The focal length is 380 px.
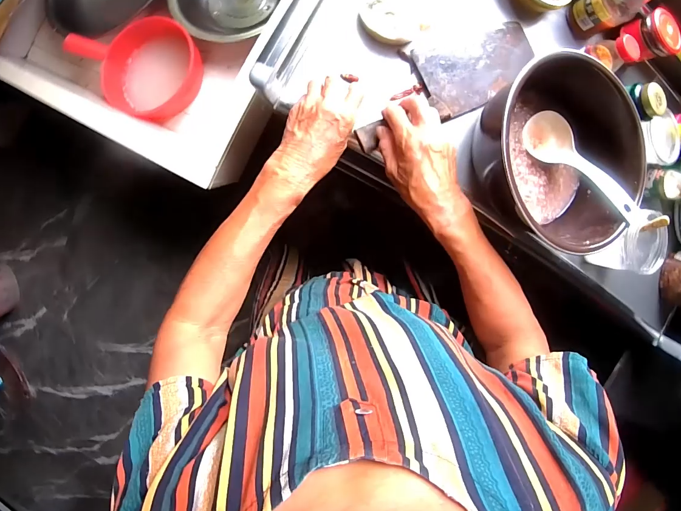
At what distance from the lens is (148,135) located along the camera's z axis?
0.564 meters

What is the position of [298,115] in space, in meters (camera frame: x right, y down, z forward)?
(-0.041, -0.142, 0.360)

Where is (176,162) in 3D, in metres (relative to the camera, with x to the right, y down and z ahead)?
(-0.252, -0.141, 0.524)

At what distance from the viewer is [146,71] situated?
2.014ft

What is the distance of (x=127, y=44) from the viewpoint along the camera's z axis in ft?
1.830

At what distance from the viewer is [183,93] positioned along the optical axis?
587 millimetres

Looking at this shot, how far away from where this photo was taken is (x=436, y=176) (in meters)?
0.360

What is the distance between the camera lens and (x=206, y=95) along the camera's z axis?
0.655m

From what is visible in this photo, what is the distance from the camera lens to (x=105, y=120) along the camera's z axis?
527 mm

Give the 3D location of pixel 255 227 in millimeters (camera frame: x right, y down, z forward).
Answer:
(-81, -27, 351)

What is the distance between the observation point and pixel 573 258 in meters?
0.487

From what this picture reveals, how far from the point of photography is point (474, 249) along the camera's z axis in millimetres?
373
